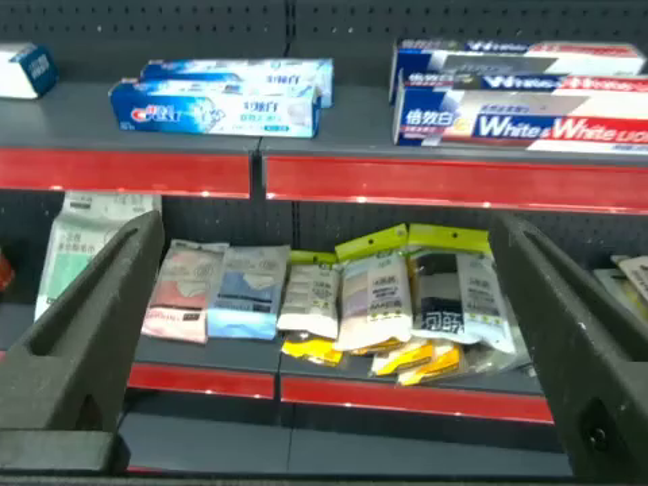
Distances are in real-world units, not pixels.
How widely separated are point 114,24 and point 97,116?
0.272m

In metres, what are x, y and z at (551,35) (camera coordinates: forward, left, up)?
(0.631, -0.307, 0.283)

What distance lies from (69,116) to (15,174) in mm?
83

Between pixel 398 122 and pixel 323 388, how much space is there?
0.461 metres

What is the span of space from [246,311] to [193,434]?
18.29 inches

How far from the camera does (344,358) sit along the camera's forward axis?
2.402 feet

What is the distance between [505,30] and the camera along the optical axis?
626 millimetres

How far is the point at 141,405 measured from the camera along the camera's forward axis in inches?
41.20

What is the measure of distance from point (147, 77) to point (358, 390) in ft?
1.762

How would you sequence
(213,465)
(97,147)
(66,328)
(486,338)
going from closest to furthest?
(66,328)
(97,147)
(486,338)
(213,465)

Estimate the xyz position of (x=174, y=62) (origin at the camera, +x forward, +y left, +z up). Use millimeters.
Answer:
(459, 160, 191)

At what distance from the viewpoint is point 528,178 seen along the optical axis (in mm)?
407

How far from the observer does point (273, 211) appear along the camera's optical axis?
0.874m

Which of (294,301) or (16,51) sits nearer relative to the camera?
(16,51)

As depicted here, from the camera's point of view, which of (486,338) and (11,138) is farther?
(486,338)

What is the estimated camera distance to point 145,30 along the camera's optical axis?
25.08 inches

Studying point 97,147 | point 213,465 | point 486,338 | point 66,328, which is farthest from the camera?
point 213,465

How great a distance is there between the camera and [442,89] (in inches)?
15.14

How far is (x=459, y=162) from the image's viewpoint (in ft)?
1.328

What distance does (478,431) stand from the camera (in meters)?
1.044

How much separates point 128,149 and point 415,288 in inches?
19.76

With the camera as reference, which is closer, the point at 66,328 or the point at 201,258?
the point at 66,328

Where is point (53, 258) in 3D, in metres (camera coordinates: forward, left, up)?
(0.740, 0.477, -0.027)
